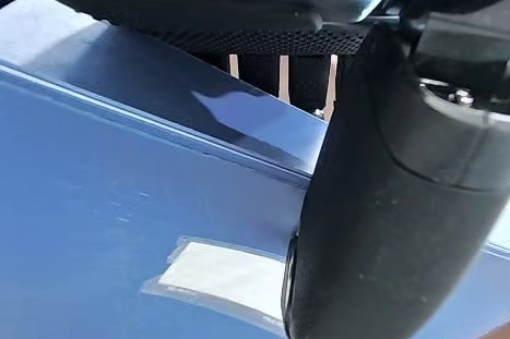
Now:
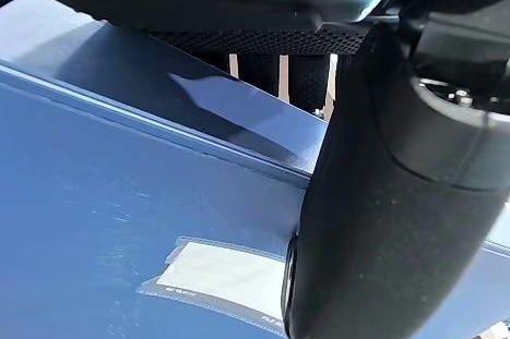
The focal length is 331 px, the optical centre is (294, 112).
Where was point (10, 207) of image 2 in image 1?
[84, 212]
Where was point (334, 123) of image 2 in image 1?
on the gripper
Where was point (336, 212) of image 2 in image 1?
on the gripper
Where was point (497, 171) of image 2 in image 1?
on the gripper
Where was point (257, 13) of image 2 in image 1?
on the gripper
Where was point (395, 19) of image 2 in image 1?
on the gripper
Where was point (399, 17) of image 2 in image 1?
on the gripper
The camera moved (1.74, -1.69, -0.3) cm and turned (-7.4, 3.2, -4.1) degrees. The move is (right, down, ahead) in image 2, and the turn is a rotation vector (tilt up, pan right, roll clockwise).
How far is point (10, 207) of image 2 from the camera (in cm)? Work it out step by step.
Match in image 1: (84, 212)
Lens distortion: small
With the camera's turn undone = (84, 212) rotated by (7.4, -3.2, 4.1) degrees = (58, 154)
Shift in y = 154 − 207 = -53 px
Pixels from centre = 154 − 112 = 42 px
Depth = (focal length × move down − pixels from centre × move ahead) / shift = (331 × (-1.69) − 42 × (-0.3)) / (-53) = (-559.39 − (-12.6)) / (-53) = -546.79 / (-53) = 10.3 cm
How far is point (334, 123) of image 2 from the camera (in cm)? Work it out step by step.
Match in image 1: it moves with the camera, so can't triangulate
Depth by eye ≈ 7.6 cm
